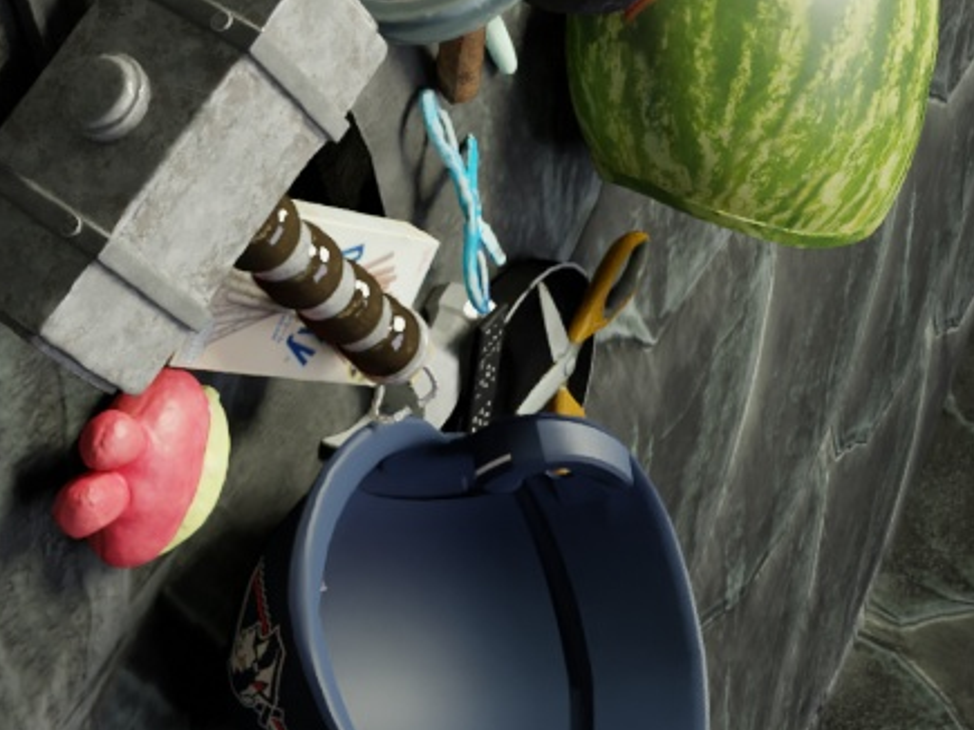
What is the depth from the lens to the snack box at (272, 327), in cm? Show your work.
Edges: (174, 365), (439, 245)
True size across the view ≈ 13.6 cm
Size in the image = √((439 − 174)² + (365 − 245)²) = 291 px
Focal length ≈ 2050 px
Distance from the camera = focal length × true size / size in the image = 2050 × 13.6 / 291 = 95.8 cm
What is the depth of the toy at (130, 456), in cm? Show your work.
Edges: (212, 388), (97, 556)
True size across the view ≈ 9.0 cm
Size in the image = √((212 − 97)² + (556 − 388)²) = 204 px
Distance from the camera = focal length × true size / size in the image = 2050 × 9.0 / 204 = 90.4 cm
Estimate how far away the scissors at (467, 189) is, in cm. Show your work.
Edges: (430, 88), (487, 315)
True size across the view ≈ 12.9 cm
Size in the image = √((487 − 430)² + (315 − 88)²) = 234 px
Distance from the camera = focal length × true size / size in the image = 2050 × 12.9 / 234 = 113.0 cm
